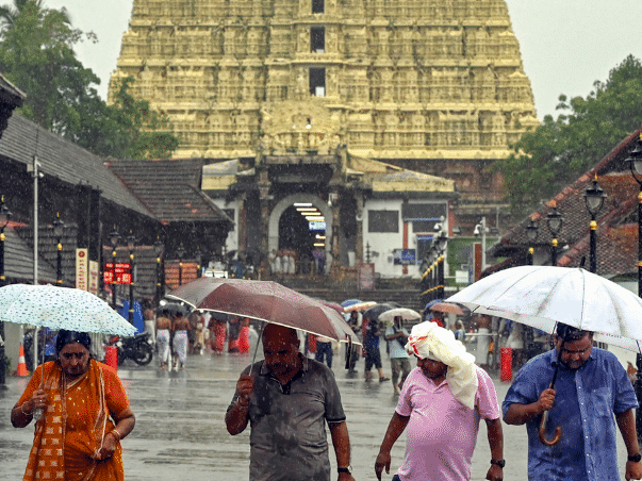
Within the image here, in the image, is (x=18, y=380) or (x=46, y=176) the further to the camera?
(x=46, y=176)

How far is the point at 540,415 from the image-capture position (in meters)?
8.05

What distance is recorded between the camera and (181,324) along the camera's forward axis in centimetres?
4163

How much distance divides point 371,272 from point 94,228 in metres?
31.0

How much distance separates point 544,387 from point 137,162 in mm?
60798

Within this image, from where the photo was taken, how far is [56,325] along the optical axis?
27.3 ft

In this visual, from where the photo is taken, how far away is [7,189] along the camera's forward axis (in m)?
47.0

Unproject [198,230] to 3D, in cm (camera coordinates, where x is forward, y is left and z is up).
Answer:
(6606, 500, 41)

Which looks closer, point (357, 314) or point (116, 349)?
point (116, 349)

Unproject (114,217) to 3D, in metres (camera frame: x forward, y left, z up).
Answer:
(58.25, 7.43, 0.82)

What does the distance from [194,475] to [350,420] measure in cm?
842

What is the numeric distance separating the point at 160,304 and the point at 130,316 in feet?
9.09

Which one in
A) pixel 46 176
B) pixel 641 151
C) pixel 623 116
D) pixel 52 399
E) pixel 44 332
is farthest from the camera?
pixel 623 116

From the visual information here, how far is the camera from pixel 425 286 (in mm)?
69617

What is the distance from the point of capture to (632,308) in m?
8.66

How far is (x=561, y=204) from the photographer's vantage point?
171 ft

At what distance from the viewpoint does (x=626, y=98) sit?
72522 millimetres

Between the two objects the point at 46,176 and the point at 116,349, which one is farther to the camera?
the point at 46,176

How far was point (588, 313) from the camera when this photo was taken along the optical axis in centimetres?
823

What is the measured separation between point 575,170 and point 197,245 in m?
18.6

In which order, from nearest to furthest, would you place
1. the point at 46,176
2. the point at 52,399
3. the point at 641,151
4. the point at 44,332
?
the point at 52,399 < the point at 641,151 < the point at 44,332 < the point at 46,176

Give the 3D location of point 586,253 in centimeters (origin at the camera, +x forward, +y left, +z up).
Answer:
(4223, -691, -35)

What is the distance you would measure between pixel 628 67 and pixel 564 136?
5607 millimetres
